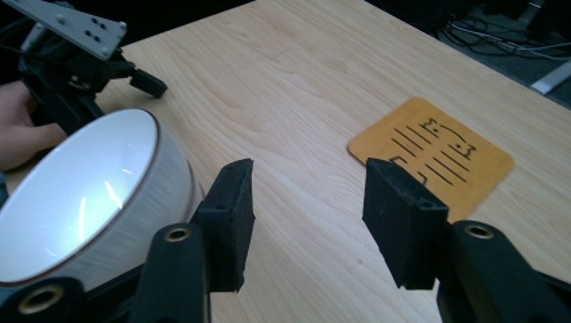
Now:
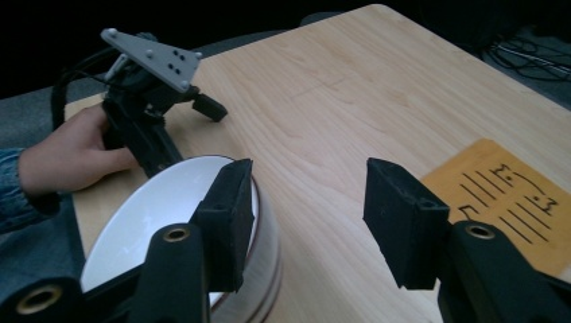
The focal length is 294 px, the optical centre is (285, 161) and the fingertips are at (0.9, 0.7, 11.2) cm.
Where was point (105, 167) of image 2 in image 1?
[35, 143]
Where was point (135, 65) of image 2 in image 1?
[54, 35]
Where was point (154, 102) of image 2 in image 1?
[79, 74]
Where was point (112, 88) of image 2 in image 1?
[28, 58]
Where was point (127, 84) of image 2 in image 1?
[44, 53]
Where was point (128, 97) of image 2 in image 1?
[49, 68]
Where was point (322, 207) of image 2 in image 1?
[261, 169]
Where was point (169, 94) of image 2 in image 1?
[94, 65]
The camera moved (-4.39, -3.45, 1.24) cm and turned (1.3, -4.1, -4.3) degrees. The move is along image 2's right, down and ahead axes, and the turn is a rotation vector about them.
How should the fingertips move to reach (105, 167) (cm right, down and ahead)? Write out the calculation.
Same point in image 1: (35, 143)
Lens distortion: small
With the camera's turn undone = (35, 143) rotated by (-1.3, 4.1, 4.3) degrees = (71, 134)
Shift in x = 71 − 105 = -34 px
Pixels from centre = 71 − 285 = -214 px
Depth = (focal length × move right − pixels from centre × move ahead) / shift = (294 × (-4.39) − (-214) × 1.24) / (-34) = (-1290.66 − (-265.36)) / (-34) = -1025.3 / (-34) = 30.2 cm
Right of the camera ≈ -18.6 cm
Down from the camera ≈ 0.7 cm
Offset = (right, down, depth) − fingertips = (-18.6, 0.7, 30.2) − (0.9, 0.7, 11.2) = (-19.5, 0.0, 19.0) cm
Between the fingers? no
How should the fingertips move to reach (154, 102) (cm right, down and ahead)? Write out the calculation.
Same point in image 1: (79, 74)
Lens distortion: small
With the camera's turn undone = (79, 74) rotated by (-1.3, 4.1, 4.3) degrees = (116, 71)
Shift in x = 116 − 154 = -38 px
Pixels from centre = 116 − 285 = -169 px
Depth = (focal length × move right − pixels from centre × move ahead) / shift = (294 × (-4.39) − (-169) × 1.24) / (-38) = (-1290.66 − (-209.56)) / (-38) = -1081.1 / (-38) = 28.4 cm
Right of the camera = (x − centre x) × depth / focal length = (154 − 285) × 28.4 / 294 = -12.7 cm
Down from the camera = (y − centre y) × depth / focal length = (102 − 161) × 28.4 / 294 = -5.7 cm
Offset = (right, down, depth) − fingertips = (-12.7, -5.7, 28.4) − (0.9, 0.7, 11.2) = (-13.6, -6.4, 17.2) cm
Between the fingers? no
